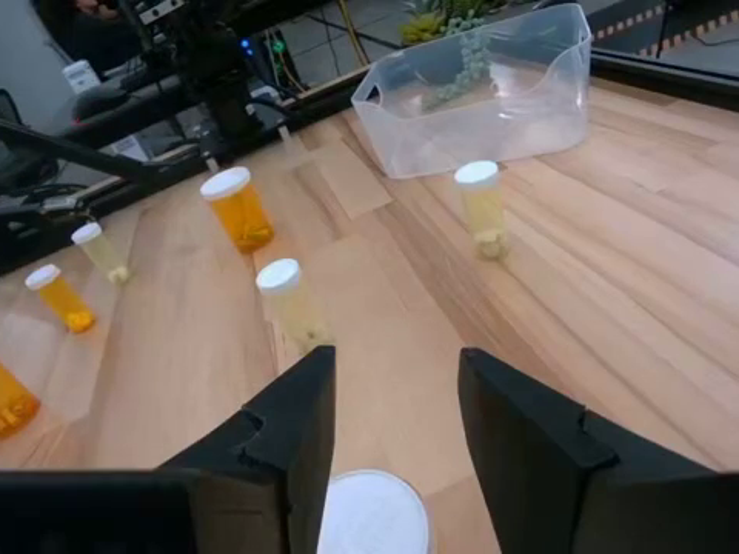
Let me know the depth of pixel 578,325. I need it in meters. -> Looks like 0.268 m.
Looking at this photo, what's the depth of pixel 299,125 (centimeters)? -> I'd say 69.4 cm.
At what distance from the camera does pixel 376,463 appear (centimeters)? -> About 24.0 cm from the camera.
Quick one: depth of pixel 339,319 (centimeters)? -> Maybe 33.6 cm.
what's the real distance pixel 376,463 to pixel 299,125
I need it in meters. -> They're about 0.555 m apart.
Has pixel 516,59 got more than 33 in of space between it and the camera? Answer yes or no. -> no
